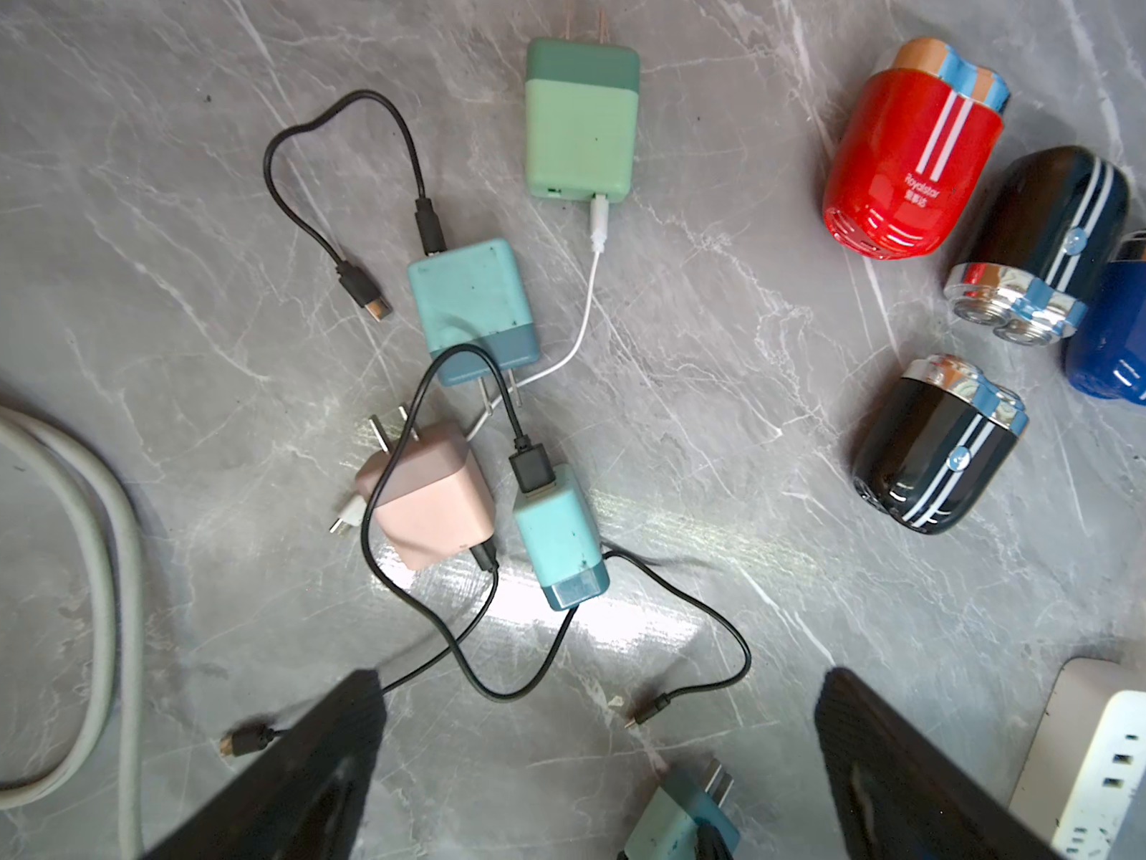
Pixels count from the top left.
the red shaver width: 5.4 cm.
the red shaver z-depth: 18.2 cm.
